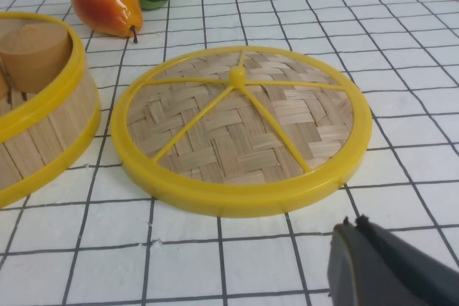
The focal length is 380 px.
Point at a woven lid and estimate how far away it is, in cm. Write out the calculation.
Location: (241, 128)
Opposite edges: (110, 131), (371, 131)
Apparent span = 371 - 110 = 261 px
Physical span ≈ 20.7 cm
Distance = focal length * physical span / apparent span = 380 * 20.7 / 261 = 30.1 cm
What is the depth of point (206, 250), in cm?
24.8
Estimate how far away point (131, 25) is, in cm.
46.1
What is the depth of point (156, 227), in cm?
26.4
